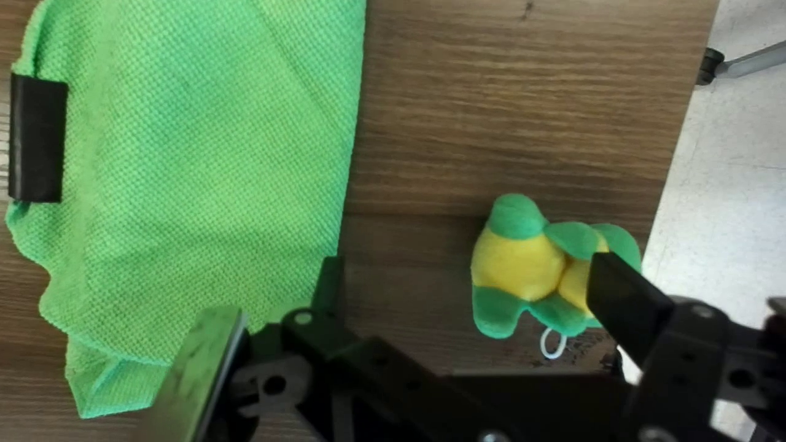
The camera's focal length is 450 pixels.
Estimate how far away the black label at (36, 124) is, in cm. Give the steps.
Actual size ~ 4.9 cm
Edge pixels: (33, 202), (39, 79)
Size in pixels = sqrt((39 - 33)**2 + (202 - 79)**2) = 123 px
Depth = focal length * actual size / size in pixels = 450 * 4.9 / 123 = 17.9 cm
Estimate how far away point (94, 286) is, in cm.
17.2
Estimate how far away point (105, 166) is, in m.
0.161
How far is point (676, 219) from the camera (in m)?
0.964
